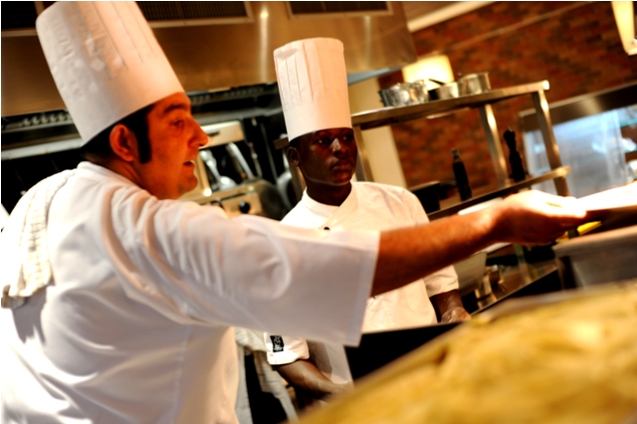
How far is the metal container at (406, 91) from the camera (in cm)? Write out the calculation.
Endpoints: (380, 97), (427, 90)
True span ≈ 22.6 cm
Span in the image = √((427 - 380)² + (97 - 90)²) = 48 px
Focal length ≈ 630 px
Depth = focal length · true span / span in the image = 630 · 22.6 / 48 = 296.6 cm
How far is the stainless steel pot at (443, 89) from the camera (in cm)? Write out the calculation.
Endpoints: (428, 91), (459, 91)
True span ≈ 15.6 cm
Span in the image = 459 - 428 = 31 px
Depth = focal length · true span / span in the image = 630 · 15.6 / 31 = 317.0 cm
